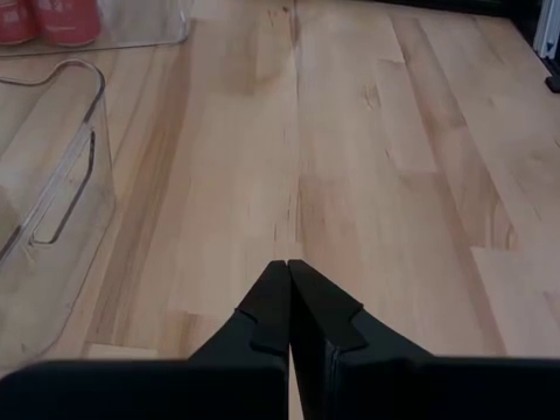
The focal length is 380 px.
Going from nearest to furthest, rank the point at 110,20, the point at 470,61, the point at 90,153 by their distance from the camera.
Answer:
the point at 90,153
the point at 110,20
the point at 470,61

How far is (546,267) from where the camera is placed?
12.60 inches

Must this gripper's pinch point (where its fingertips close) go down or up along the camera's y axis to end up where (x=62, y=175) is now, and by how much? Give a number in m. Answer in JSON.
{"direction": "up", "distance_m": 0.049}

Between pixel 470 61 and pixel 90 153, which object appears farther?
pixel 470 61

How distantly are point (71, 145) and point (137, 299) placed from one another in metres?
0.165

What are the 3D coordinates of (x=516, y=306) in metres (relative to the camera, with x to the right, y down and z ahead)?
(0.174, 0.071, 0.293)

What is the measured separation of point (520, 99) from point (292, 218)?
1.144 ft

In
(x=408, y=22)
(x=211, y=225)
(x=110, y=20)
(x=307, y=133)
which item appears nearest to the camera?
(x=211, y=225)

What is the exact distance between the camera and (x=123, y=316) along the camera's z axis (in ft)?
0.782

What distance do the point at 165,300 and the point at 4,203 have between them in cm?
15.3

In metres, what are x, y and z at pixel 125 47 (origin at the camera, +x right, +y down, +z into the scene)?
(-0.180, -0.189, 0.423)

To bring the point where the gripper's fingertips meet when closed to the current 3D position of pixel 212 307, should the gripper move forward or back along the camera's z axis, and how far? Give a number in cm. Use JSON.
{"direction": "forward", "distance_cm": 14.3}

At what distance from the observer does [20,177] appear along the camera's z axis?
291mm

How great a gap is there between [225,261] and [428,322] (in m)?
0.150

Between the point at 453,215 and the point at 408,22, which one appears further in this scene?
the point at 408,22

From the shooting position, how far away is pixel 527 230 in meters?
0.343

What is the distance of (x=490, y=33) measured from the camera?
1.881ft

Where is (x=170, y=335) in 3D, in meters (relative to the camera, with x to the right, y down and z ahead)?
(-0.071, 0.081, 0.237)

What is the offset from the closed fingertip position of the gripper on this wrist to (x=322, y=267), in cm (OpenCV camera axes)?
(3.1, 2.3, 17.7)

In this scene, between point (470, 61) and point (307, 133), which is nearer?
point (307, 133)

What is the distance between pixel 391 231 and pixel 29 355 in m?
0.273

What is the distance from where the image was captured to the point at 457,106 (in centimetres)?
44.5

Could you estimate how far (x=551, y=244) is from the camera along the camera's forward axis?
1.106 feet

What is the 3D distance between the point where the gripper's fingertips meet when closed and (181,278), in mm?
170

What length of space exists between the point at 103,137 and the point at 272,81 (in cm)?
19.3

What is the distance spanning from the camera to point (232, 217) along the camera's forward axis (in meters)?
0.302

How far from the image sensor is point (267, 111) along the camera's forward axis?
15.35 inches
